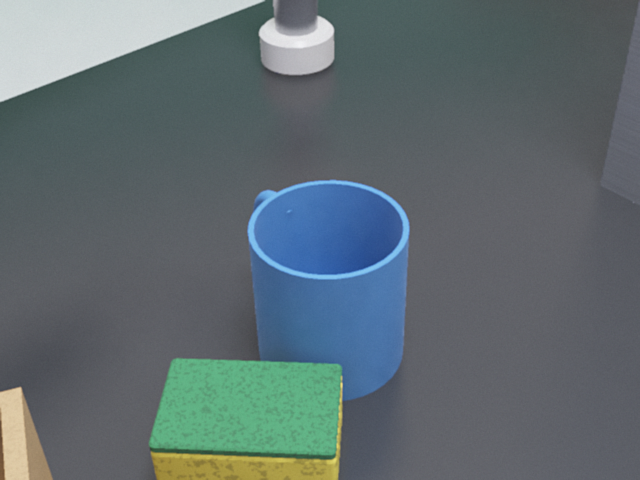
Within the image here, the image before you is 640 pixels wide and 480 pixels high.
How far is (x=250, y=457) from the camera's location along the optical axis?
1.440 feet

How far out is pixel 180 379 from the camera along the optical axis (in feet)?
1.548

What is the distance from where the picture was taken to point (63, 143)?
73.2cm

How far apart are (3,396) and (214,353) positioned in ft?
0.491

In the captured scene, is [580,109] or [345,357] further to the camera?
[580,109]

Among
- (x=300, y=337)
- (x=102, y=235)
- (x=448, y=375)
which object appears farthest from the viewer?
(x=102, y=235)

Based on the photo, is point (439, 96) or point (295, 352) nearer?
point (295, 352)

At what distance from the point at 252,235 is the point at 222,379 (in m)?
0.079

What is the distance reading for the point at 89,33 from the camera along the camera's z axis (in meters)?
2.463

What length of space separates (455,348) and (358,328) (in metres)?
0.091

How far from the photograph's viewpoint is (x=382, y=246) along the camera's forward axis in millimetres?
523

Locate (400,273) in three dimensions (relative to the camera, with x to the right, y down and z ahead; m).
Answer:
(0.044, 0.018, 0.475)

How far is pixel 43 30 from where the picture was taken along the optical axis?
2.486 meters

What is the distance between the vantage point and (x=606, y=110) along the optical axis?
0.754 metres

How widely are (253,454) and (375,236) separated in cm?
15.5

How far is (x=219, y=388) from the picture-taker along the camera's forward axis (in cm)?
46.6

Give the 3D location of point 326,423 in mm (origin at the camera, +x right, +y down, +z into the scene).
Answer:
(3, 93, 446)
